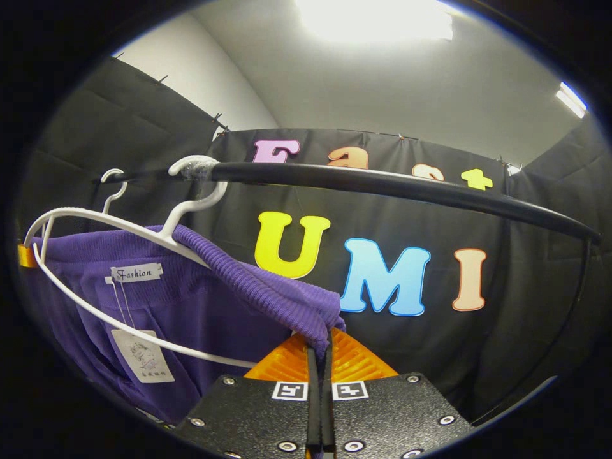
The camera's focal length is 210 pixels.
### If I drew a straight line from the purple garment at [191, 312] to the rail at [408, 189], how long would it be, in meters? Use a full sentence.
The estimated distance from the rail at [408, 189] to the purple garment at [191, 312] is 0.211 m.

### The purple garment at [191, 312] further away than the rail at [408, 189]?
Yes.

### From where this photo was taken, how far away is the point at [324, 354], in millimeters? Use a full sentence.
In camera coordinates, the point at [324, 354] has a depth of 97 mm.

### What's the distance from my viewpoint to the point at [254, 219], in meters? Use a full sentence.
The point at [254, 219] lies at roughly 0.905 m from the camera.

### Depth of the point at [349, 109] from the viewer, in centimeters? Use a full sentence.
Relative to the camera, the point at [349, 109] sits at a depth of 219.5 cm.

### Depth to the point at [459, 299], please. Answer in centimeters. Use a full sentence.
The point at [459, 299] lies at roughly 56.1 cm from the camera.

